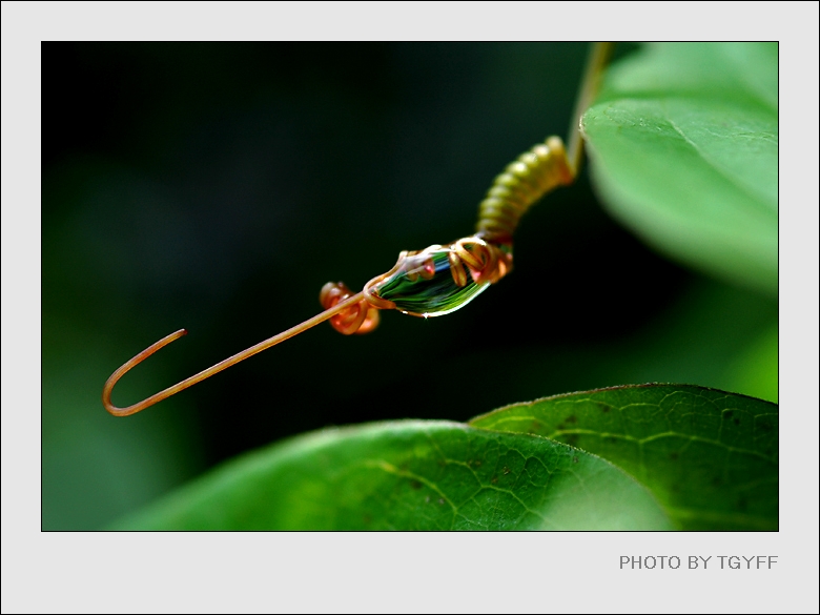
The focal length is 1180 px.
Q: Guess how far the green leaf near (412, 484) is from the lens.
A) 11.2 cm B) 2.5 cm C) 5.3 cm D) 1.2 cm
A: A
